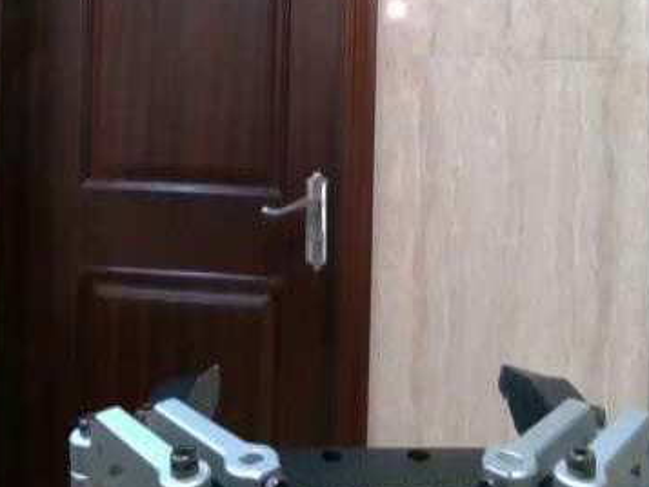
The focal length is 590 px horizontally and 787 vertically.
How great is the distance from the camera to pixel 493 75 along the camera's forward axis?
104.8 cm

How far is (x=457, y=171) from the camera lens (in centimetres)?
106.0

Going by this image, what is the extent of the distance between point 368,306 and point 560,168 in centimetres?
39.2

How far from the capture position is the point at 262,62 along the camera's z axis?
1189 mm

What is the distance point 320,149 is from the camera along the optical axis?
1180 millimetres

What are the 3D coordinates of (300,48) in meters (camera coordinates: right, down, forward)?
(-0.048, -0.301, 1.178)

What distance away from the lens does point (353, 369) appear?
1067 mm

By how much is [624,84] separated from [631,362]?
1.213 feet

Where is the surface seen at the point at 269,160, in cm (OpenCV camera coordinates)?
(-11.1, -13.0, 119.4)

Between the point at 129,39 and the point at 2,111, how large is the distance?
0.892 feet

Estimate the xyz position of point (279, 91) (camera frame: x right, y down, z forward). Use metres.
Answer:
(-0.093, -0.235, 1.187)

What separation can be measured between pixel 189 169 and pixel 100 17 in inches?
12.35

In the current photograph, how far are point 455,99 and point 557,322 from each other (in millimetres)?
351

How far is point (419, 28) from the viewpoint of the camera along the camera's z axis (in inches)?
41.74

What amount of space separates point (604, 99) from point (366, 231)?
0.461 m

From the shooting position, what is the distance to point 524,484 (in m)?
0.135

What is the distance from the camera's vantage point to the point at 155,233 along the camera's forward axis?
1226 millimetres

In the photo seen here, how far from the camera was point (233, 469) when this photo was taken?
0.133 meters
